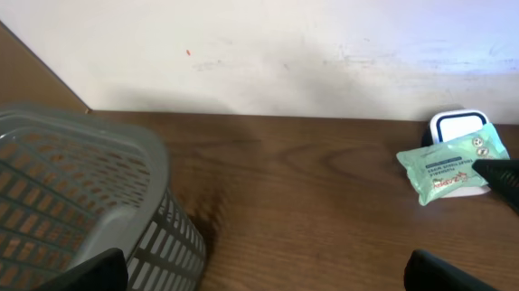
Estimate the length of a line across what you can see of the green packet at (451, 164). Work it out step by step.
Physical size ≈ 13.8 cm
Edge pixels: (410, 179), (504, 147)
Size in the image = sqrt((504 - 410)^2 + (179 - 147)^2) = 99 px
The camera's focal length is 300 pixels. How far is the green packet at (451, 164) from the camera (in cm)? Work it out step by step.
Depth = focal length * physical size / size in the image = 300 * 13.8 / 99 = 41.8 cm
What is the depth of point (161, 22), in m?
0.48
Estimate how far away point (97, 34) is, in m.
0.54
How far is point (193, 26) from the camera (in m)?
0.48
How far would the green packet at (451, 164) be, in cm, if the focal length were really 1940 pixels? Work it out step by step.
Depth = focal length * physical size / size in the image = 1940 * 13.8 / 99 = 270.4 cm
